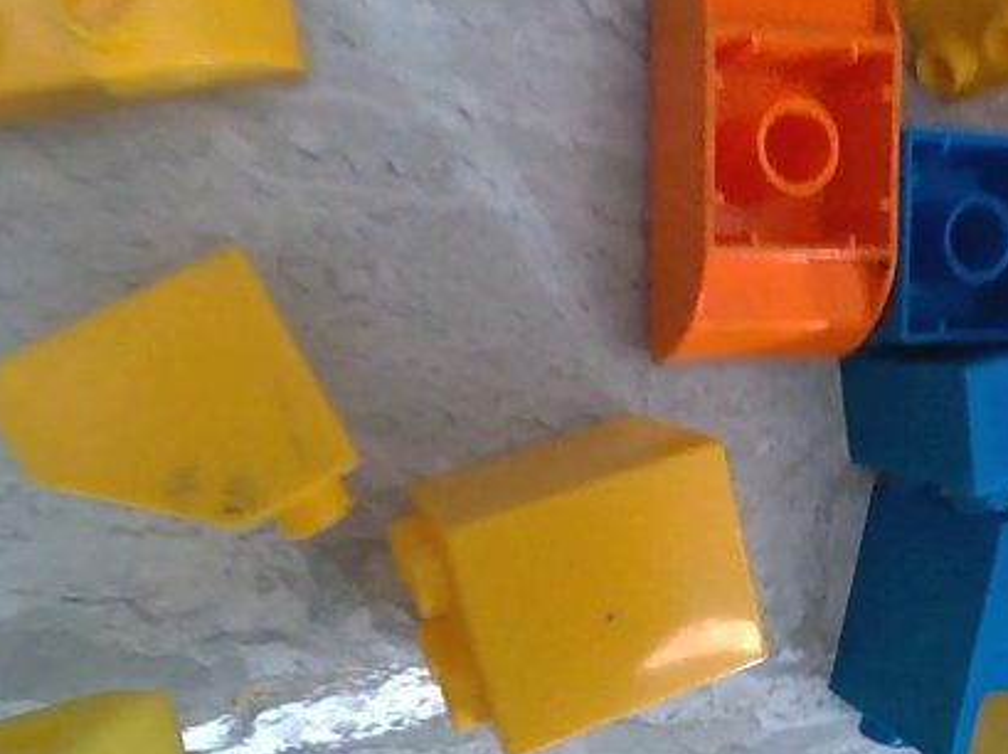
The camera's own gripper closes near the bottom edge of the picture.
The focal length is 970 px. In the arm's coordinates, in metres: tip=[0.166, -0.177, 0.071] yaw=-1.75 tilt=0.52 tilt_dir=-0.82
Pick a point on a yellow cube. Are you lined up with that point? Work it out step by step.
Yellow cube: pixel (575, 567)
Going straight down, the gripper lands at: (501, 658)
Error right in the image: about 0.009 m
Error up in the image: about 0.010 m
Image right, in the arm's axes = (cos(yaw), sin(yaw)) = (cos(-1.75), sin(-1.75)) = (-0.178, -0.984)
Image up, in the arm's axes = (-sin(yaw), cos(yaw)) = (0.984, -0.178)
Move = error right * image right + error up * image up = 0.009 * (-0.178, -0.984) + 0.010 * (0.984, -0.178) = (0.008, -0.011) m
Target = tip + move = (0.166, -0.177) + (0.008, -0.011) = (0.174, -0.188) m
Distance to move = sqrt(0.008^2 + (-0.011)^2) = 0.014 m
Lined up (within 0.02 m)? 0.014 < 0.02, so yes
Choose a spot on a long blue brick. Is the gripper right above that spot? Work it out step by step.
Long blue brick: pixel (974, 425)
Going straight down, the gripper lands at: (501, 658)
Error right in the image: about 0.070 m
Error up in the image: about 0.026 m
Image right, in the arm's axes = (cos(yaw), sin(yaw)) = (cos(-1.75), sin(-1.75)) = (-0.178, -0.984)
Image up, in the arm's axes = (-sin(yaw), cos(yaw)) = (0.984, -0.178)
Move = error right * image right + error up * image up = 0.070 * (-0.178, -0.984) + 0.026 * (0.984, -0.178) = (0.013, -0.074) m
Target = tip + move = (0.166, -0.177) + (0.013, -0.074) = (0.179, -0.251) m
Distance to move = sqrt(0.013^2 + (-0.074)^2) = 0.075 m
Lined up (within 0.02 m)? 0.075 >= 0.02, so no
